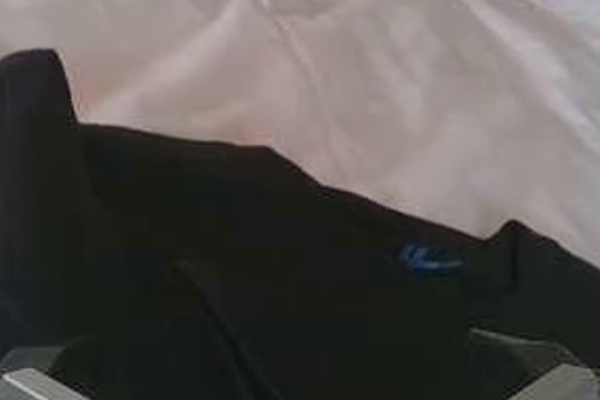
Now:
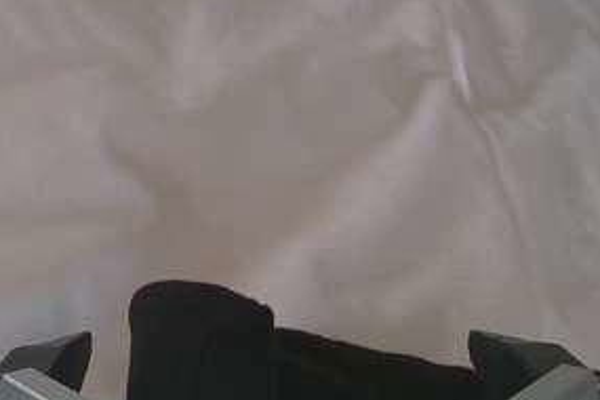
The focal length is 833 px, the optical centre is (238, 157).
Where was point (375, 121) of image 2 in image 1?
[185, 19]
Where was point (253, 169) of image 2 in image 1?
[81, 47]
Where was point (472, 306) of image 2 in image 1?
[272, 126]
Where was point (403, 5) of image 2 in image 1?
out of view
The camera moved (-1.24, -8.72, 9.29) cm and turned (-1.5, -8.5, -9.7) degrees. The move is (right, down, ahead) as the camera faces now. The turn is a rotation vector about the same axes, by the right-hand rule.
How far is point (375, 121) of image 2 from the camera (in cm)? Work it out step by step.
Same point in image 1: (185, 19)
Lens distortion: small
With the camera's turn undone = (185, 19) rotated by (1.5, 8.5, 9.7) degrees = (334, -1)
Shift in y = -1 - 121 = -122 px
Pixels from centre = -1 - 157 = -158 px
Depth = (focal length × move down - pixels from centre × move ahead) / shift = (833 × (-8.72) - (-158) × 9.29) / (-122) = (-7263.76 - (-1467.82)) / (-122) = -5795.94 / (-122) = 47.5 cm
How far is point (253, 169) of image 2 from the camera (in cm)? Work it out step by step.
Same point in image 1: (81, 47)
Lens distortion: small
With the camera's turn undone = (81, 47) rotated by (1.5, 8.5, 9.7) degrees = (228, 12)
Shift in y = 12 - 169 = -157 px
Pixels from centre = 12 - 157 = -145 px
Depth = (focal length × move down - pixels from centre × move ahead) / shift = (833 × (-8.72) - (-145) × 9.29) / (-157) = (-7263.76 - (-1347.05)) / (-157) = -5916.71 / (-157) = 37.7 cm
